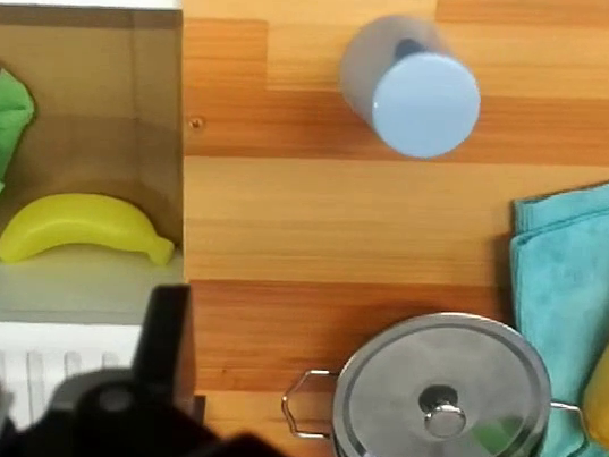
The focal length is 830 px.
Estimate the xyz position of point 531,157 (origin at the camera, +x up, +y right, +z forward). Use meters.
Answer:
(0.032, 0.101, 0.375)

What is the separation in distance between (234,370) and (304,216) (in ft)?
0.283

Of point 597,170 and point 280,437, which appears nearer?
point 597,170

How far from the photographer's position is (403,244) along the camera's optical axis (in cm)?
38.6

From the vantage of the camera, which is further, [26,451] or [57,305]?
[57,305]

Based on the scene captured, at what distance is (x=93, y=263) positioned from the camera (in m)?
0.462

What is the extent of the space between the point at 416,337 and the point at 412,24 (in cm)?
14.4

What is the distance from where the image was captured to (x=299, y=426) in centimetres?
41.8

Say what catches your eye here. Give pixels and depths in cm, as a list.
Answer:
- folded teal cloth (575, 254): 38.1 cm

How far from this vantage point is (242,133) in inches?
14.41

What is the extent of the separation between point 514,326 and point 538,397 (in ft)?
0.115

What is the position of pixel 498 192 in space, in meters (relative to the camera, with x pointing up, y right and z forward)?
(0.017, 0.088, 0.380)

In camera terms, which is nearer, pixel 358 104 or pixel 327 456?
pixel 358 104

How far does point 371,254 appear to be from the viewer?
1.271 feet

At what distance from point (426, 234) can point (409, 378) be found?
7.1 centimetres

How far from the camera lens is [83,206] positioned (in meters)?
0.456

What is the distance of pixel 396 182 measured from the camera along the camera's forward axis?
0.376 m

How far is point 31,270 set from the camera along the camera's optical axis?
1.477ft
